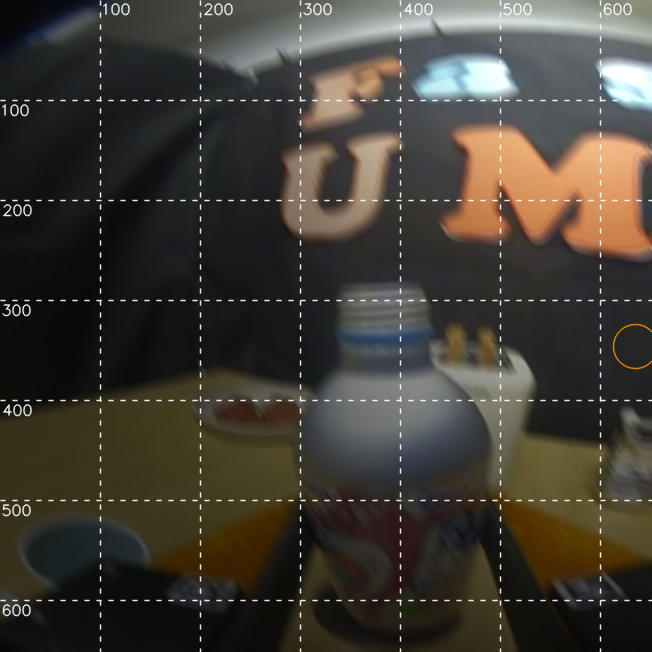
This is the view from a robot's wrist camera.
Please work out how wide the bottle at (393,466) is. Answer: In reality, the bottle at (393,466) is 5.9 cm wide.
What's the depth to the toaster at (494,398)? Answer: The range from the camera to the toaster at (494,398) is 40.2 cm.
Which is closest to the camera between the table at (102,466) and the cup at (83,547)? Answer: Looking at the table at (102,466) and the cup at (83,547), what sits nearer the lens is the cup.
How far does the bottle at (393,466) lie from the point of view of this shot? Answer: The camera sees the bottle at (393,466) at a depth of 10.3 cm.
